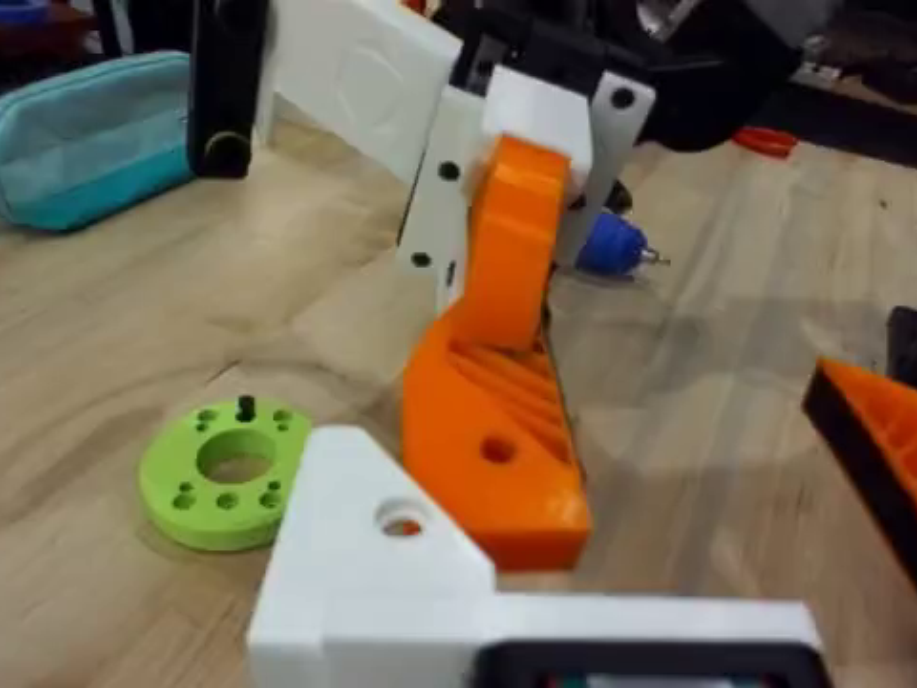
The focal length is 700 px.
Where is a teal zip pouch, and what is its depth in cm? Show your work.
Pixel: (71, 146)
Endpoints: (60, 75), (101, 216)
Apparent size = √((101 − 60)² + (216 − 75)²) = 147 px
Real size ≈ 11.0 cm
Depth = focal length × real size ÷ apparent size = 700 × 11.0 ÷ 147 = 52.4 cm
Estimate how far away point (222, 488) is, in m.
0.332
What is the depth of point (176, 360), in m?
0.433
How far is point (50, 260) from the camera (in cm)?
50.5
